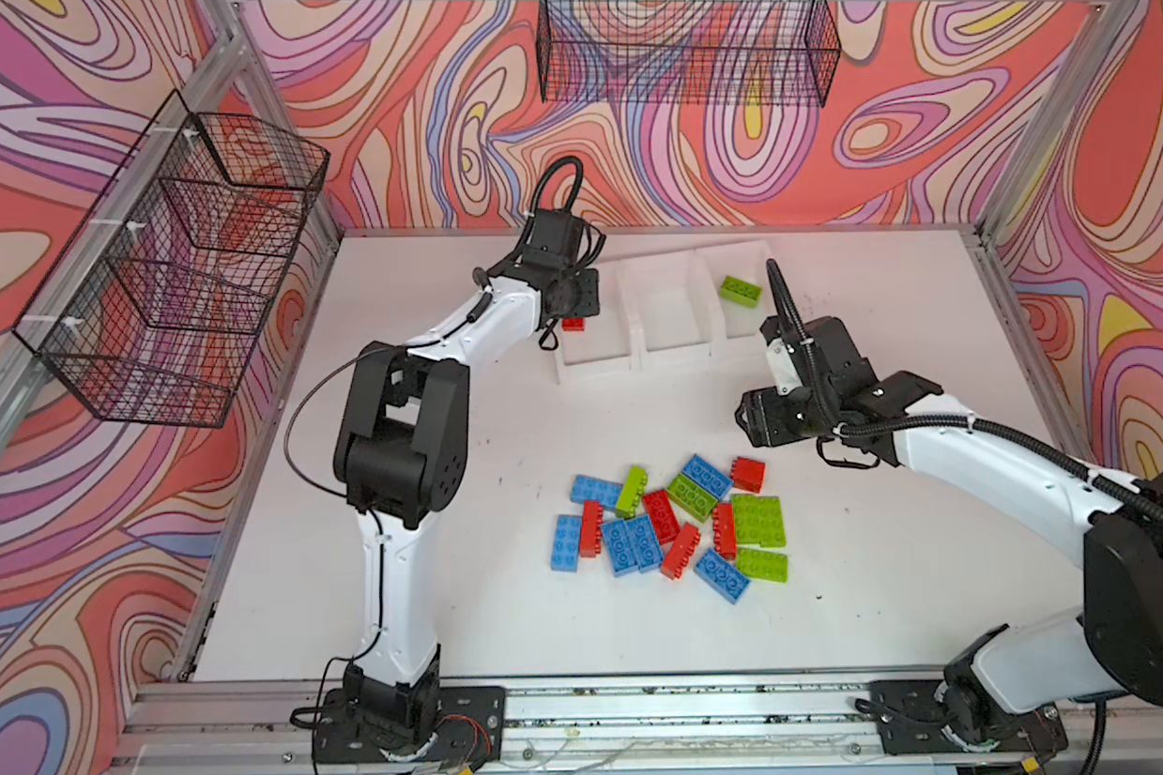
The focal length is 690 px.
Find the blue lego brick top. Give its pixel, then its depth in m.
(711, 479), 0.918 m
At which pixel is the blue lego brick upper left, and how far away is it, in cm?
(605, 493), 90.8 cm
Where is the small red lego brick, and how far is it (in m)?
(745, 473), 0.928 m
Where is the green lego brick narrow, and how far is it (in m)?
(636, 477), 0.910 m
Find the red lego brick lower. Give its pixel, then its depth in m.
(677, 553), 0.848 m
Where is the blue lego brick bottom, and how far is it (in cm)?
(712, 569), 84.7 cm
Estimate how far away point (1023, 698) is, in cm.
60.9
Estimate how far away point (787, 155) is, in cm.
118.2
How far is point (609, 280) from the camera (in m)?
1.104
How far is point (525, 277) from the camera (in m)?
0.744
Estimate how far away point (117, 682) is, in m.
0.739
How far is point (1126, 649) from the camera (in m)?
0.455
